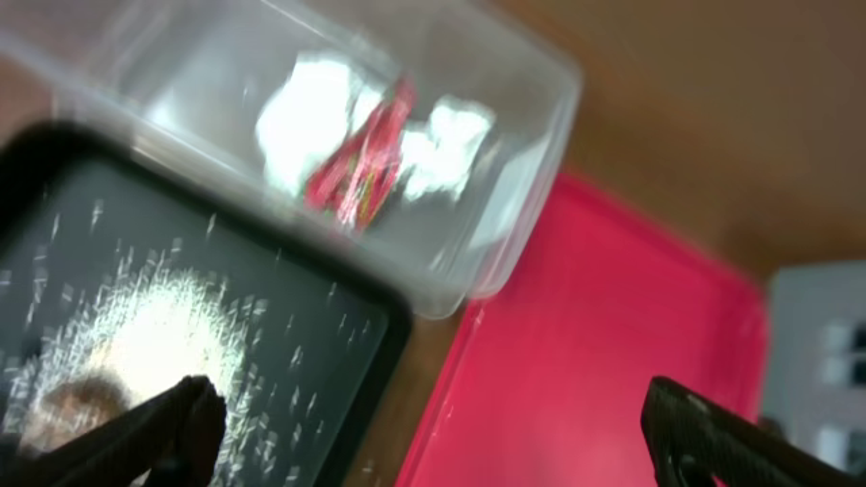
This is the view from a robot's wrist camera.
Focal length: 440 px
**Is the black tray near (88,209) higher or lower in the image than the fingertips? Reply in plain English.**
In the image, the black tray near (88,209) appears higher than the fingertips.

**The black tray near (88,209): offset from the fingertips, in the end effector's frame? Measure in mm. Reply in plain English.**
Move the gripper 231 mm left, 34 mm down and 200 mm forward.

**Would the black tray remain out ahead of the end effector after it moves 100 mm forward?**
Yes.

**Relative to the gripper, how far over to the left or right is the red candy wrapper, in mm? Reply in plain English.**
62 mm left, roughly.

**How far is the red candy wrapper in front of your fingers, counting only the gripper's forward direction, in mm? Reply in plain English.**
242 mm forward.

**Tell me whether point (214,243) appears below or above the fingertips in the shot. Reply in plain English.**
Point (214,243) appears above the fingertips in the shot.

